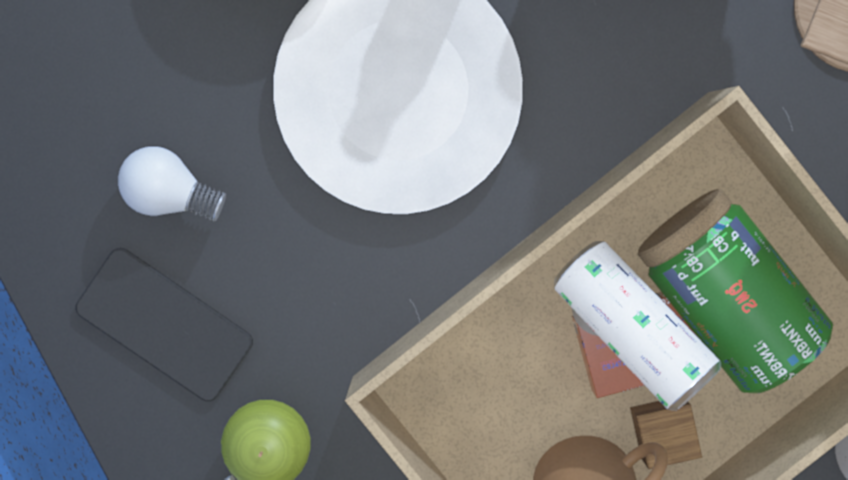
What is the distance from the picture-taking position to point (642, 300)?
3.589ft

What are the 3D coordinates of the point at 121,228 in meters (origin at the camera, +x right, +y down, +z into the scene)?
(-0.253, -0.010, 1.229)

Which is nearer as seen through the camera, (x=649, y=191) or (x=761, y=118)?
(x=761, y=118)

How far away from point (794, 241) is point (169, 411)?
543mm

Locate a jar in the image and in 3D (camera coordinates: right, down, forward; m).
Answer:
(736, 293), at (0.236, 0.040, 1.106)

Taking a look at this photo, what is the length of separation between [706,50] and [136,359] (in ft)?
1.779

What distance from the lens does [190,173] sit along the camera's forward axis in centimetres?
119.8

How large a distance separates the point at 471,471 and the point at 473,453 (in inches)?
0.61

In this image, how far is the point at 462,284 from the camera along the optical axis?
123.1cm

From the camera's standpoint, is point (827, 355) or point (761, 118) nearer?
point (761, 118)

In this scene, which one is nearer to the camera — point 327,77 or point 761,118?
point 761,118

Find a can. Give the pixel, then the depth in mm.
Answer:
(636, 325), 1087 mm

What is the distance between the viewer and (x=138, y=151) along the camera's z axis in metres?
1.187

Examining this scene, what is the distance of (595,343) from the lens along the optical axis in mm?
1190

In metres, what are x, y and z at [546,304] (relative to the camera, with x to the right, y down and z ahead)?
(0.103, 0.054, 1.229)

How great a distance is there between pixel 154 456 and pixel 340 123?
322 mm

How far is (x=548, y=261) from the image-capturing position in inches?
48.29

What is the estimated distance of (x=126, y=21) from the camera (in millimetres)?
1218

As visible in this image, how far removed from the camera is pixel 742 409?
4.048ft
